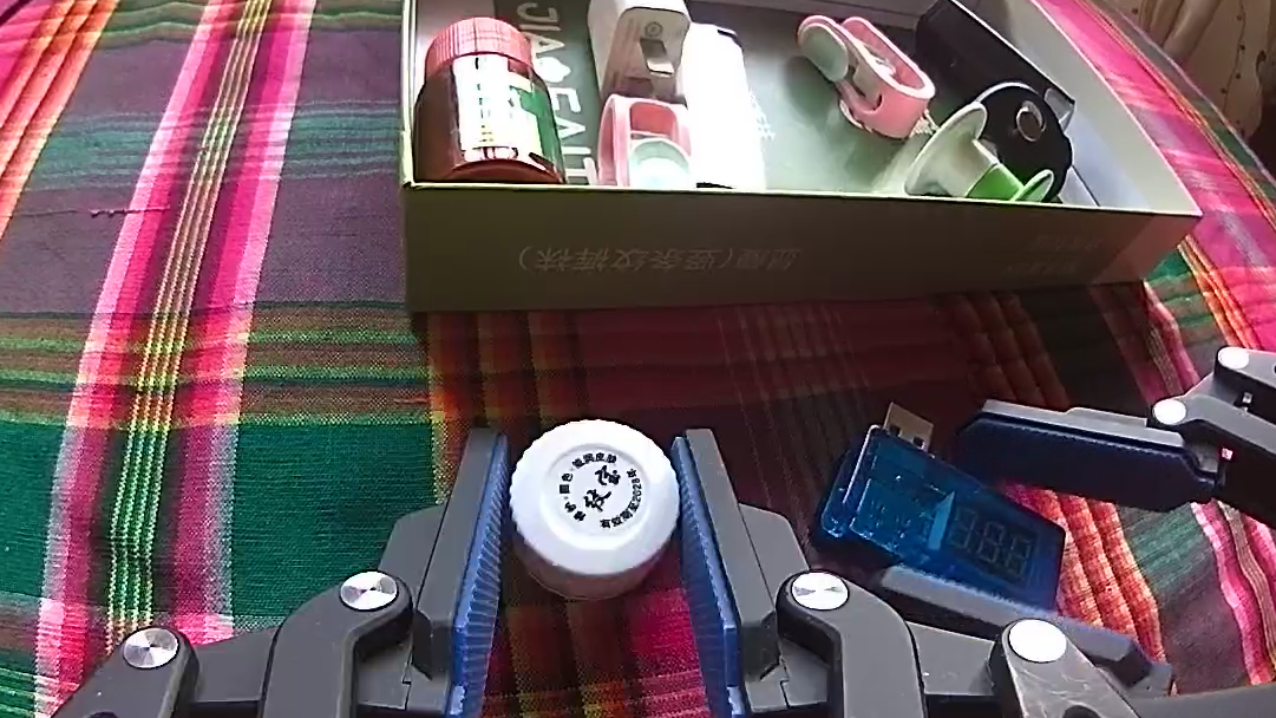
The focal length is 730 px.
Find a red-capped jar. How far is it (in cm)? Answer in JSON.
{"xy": [489, 108], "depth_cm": 13.9}
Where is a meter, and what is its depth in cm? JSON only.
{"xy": [941, 521], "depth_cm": 12.0}
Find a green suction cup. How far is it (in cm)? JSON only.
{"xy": [976, 161], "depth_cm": 17.4}
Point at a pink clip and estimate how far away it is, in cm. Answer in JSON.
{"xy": [864, 60], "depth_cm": 20.8}
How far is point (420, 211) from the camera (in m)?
0.123
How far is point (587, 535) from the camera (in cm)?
10.3
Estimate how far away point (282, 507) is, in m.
0.115
